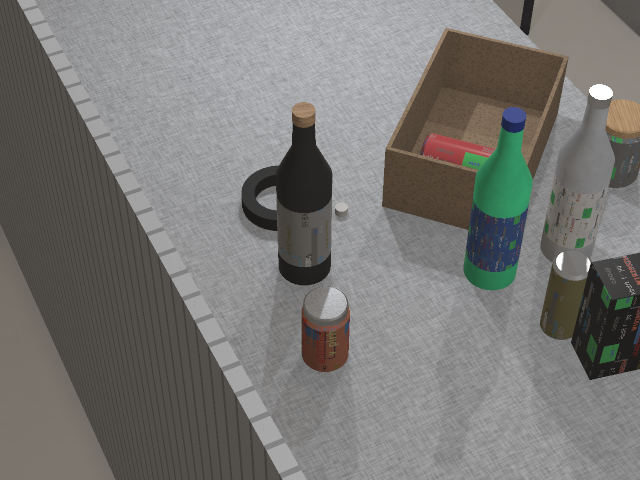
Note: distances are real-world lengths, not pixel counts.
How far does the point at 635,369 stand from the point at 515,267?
219mm

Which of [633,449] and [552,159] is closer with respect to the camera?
[633,449]

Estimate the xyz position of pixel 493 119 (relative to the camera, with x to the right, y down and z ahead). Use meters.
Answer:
(0.281, -0.195, 2.030)

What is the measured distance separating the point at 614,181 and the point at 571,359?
34.1 cm

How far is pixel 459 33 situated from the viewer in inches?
78.46

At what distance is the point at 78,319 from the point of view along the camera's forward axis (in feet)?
7.33

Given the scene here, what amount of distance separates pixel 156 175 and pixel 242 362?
0.39m

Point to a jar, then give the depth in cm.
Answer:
[325,329], 162.1 cm

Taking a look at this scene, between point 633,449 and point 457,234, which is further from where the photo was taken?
point 457,234

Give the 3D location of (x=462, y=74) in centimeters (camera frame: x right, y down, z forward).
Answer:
(23.3, -27.0, 205.0)

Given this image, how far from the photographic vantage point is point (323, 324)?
1.61m

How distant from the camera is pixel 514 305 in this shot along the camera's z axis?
177.3 cm

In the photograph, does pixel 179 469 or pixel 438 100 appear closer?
pixel 179 469

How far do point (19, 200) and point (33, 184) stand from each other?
1.048 feet

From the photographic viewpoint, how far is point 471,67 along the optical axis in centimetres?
203.3

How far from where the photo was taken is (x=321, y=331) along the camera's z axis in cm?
162.1

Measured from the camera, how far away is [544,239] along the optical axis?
1.82m

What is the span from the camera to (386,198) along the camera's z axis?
1.89 metres
